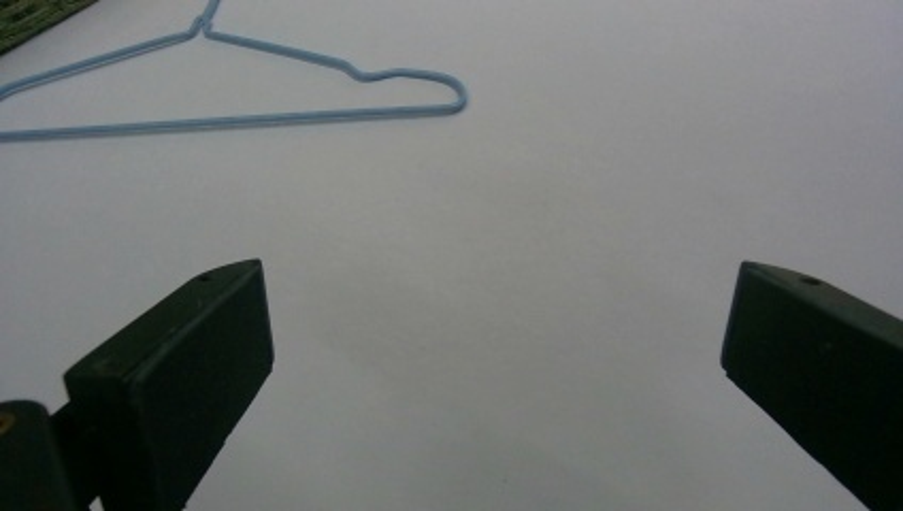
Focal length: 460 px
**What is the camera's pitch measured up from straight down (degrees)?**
~32°

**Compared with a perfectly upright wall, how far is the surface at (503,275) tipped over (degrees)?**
~90°

